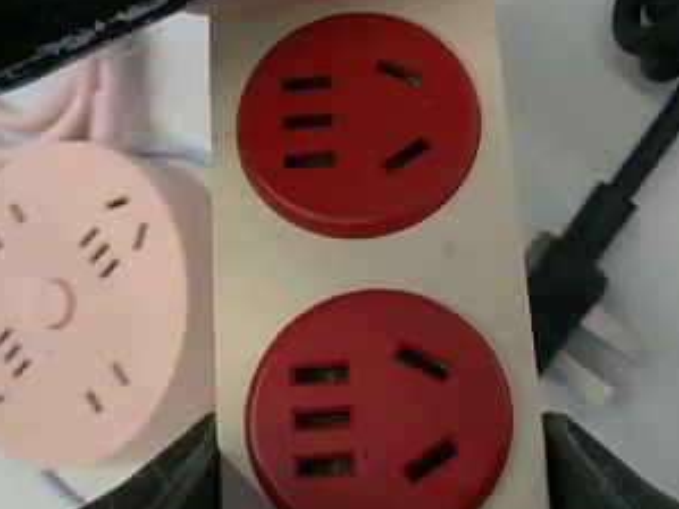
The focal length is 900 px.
In this photo, does point (42,187) lie less than 0.6m from the point the shot was taken from?
Options: No | Yes
Yes
Estimate the distance from the camera to point (173,285).
Options: 0.511m | 0.723m | 0.255m | 0.361m
0.255m
What is the distance between the camera and point (350,321)?
Options: 0.122m | 0.084m
0.122m
Which of point (409,87) and point (557,194) is at the front, depth-wise?
Options: point (557,194) | point (409,87)
point (409,87)
Point (516,257) nearer to the lens than point (575,223)?
Options: Yes | No
Yes
Using depth, how far is point (173,285) from point (557,194)?
Options: 0.051m | 0.109m
0.109m
